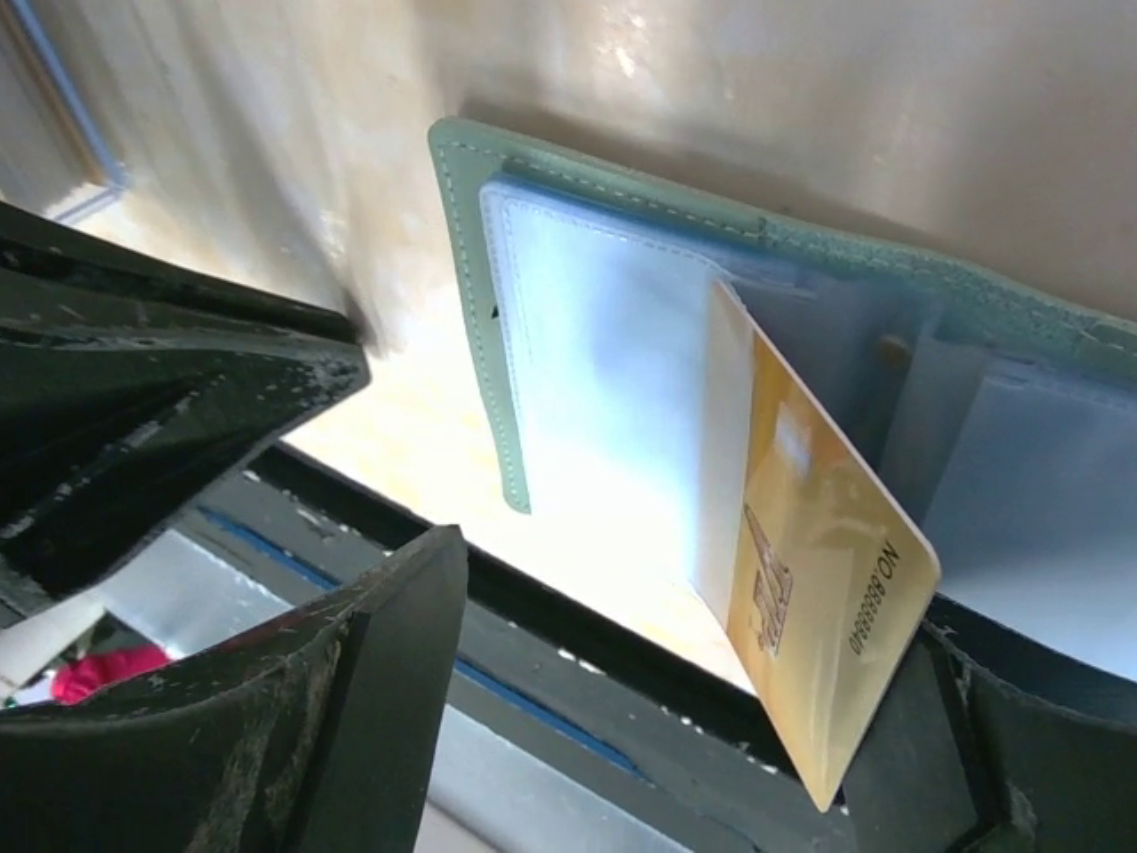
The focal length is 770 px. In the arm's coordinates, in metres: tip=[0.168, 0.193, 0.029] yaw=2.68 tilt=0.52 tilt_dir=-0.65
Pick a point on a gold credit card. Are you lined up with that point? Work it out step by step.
Gold credit card: pixel (835, 560)
Spot straight below the gripper: (669, 490)
Gap right in the picture ~ 0.039 m
Gap up in the picture ~ 0.038 m (measured parallel to the ground, though from here the point appears below the landing spot)
Picture right, in the arm's axes = (cos(yaw), sin(yaw)) = (cos(2.68), sin(2.68)) = (-0.895, 0.445)
Picture up, in the arm's axes = (-sin(yaw), cos(yaw)) = (-0.445, -0.895)
Move = gap right * picture right + gap up * picture up = 0.039 * (-0.895, 0.445) + 0.038 * (-0.445, -0.895) = (-0.052, -0.017) m
New position = tip + move = (0.168, 0.193) + (-0.052, -0.017) = (0.116, 0.176) m
Length of the move = sqrt((-0.052)**2 + (-0.017)**2) = 0.055 m
Lined up (within 0.02 m)? 0.055 >= 0.02, so no
